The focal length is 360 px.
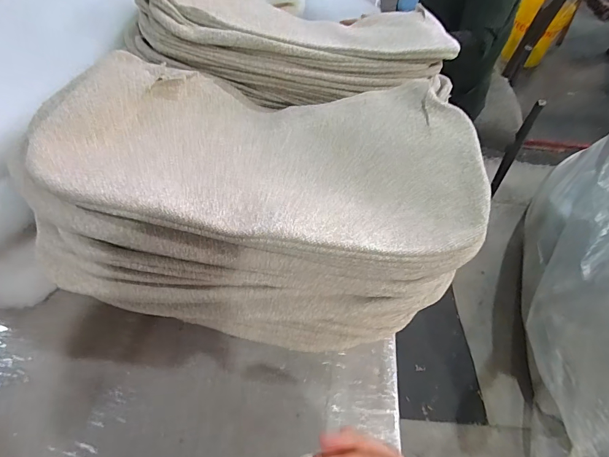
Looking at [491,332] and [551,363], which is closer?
[551,363]

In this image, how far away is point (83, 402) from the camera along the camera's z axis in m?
0.471

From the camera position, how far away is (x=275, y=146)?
0.443 metres

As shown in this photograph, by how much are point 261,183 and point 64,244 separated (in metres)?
0.215

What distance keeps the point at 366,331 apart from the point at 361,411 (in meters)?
0.127

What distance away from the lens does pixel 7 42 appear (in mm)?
511

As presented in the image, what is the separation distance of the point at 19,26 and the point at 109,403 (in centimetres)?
56.3

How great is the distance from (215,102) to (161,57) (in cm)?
13.1

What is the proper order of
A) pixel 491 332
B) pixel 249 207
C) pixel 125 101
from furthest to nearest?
pixel 491 332, pixel 125 101, pixel 249 207

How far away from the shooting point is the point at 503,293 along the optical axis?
1.445 meters

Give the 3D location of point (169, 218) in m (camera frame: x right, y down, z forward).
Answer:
(-0.115, -0.009, 0.304)

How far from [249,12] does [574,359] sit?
0.992m

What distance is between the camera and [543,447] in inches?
43.32

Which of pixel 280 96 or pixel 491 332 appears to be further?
pixel 491 332

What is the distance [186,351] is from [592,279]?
837 mm

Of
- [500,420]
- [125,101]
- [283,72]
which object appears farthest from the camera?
[500,420]

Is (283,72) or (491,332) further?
(491,332)

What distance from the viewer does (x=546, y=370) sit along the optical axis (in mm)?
863

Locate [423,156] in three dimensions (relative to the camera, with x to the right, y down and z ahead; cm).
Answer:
(12.8, -7.7, 38.0)

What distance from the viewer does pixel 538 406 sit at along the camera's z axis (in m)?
1.155

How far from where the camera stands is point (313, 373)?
505 millimetres

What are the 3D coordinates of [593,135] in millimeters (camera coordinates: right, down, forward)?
(1811, -582, 2224)

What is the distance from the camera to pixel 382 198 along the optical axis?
1.225 ft
